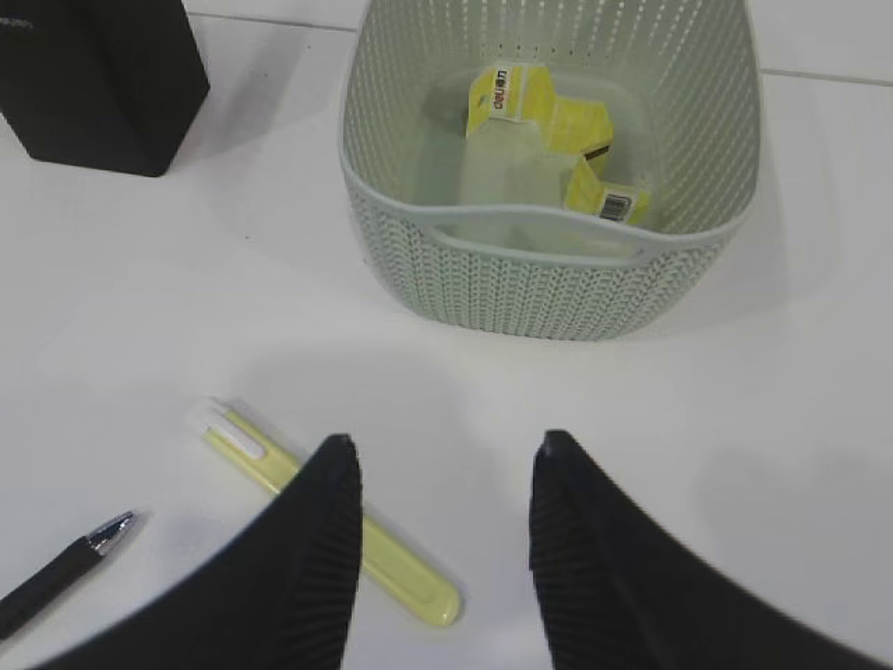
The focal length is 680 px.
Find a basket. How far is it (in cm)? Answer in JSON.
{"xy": [671, 63], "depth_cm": 36.3}
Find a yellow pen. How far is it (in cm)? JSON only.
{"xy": [401, 572], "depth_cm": 24.5}
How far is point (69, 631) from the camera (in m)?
0.24
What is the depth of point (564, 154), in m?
0.36
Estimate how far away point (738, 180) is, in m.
0.26
